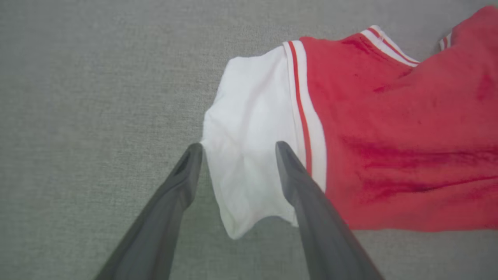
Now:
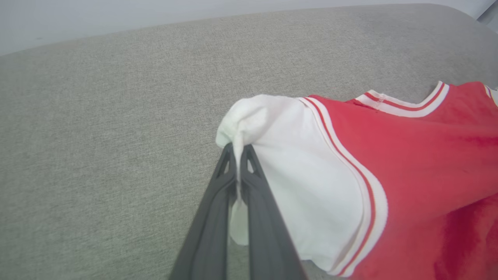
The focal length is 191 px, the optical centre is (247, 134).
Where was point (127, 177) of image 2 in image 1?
[225, 24]
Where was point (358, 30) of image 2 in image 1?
out of view
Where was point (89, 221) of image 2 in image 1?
[191, 41]
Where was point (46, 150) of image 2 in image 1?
out of view
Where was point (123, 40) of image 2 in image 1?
out of view
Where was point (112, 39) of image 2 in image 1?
out of view
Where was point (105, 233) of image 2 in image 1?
[202, 52]
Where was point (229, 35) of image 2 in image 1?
out of view
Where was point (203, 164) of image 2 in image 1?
[288, 34]
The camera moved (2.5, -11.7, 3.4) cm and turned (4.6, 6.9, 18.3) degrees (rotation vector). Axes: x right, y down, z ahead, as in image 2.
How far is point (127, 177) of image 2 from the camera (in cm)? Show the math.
Same point in image 1: (225, 24)
Lens distortion: small
With the camera's turn undone = (225, 24) rotated by (-4.6, -6.9, -18.3) degrees = (172, 56)
Disparity in y = 56 - 177 = -121 px
Pixels from centre = 56 - 134 = -78 px
Depth = (focal length * move down - pixels from centre * move ahead) / disparity = (191 * (-11.7) - (-78) * 3.4) / (-121) = (-2234.7 - (-265.2)) / (-121) = -1969.5 / (-121) = 16.3 cm
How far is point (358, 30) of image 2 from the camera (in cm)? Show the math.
Same point in image 1: out of view, so can't triangulate
Depth ≈ 29.9 cm
